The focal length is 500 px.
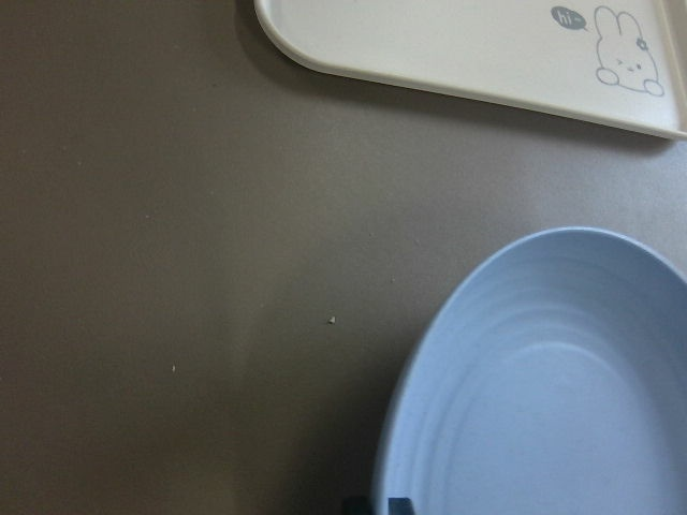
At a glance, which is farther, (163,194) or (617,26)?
(617,26)

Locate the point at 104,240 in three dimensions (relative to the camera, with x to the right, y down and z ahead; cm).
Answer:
(-9.1, -0.7, 18.9)

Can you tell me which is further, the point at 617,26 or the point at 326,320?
the point at 617,26

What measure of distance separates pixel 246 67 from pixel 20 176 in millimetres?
105

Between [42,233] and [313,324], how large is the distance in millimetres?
108

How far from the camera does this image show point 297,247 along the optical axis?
0.707 ft

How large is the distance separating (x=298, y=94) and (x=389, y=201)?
0.215ft

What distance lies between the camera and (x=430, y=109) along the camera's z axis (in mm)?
261

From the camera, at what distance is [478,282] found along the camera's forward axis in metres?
0.201

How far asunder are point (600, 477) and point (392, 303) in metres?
0.128

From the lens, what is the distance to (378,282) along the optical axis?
22.4 centimetres

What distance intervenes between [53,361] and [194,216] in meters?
0.073

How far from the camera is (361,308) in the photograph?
21.8cm

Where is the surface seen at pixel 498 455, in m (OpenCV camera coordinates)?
(0.066, 0.084, 0.214)

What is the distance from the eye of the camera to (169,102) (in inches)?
8.35

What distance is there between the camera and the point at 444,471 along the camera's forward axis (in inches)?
7.88

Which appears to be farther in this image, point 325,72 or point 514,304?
point 325,72

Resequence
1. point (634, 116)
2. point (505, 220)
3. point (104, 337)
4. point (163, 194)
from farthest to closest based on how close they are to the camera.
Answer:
point (634, 116), point (505, 220), point (163, 194), point (104, 337)

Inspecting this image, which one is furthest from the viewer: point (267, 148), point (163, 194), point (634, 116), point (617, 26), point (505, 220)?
point (617, 26)

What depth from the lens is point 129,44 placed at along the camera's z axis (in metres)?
0.213

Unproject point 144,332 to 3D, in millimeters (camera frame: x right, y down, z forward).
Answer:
(-74, 27, 186)

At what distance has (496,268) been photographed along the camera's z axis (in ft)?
0.669

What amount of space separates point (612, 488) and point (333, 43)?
0.827 feet
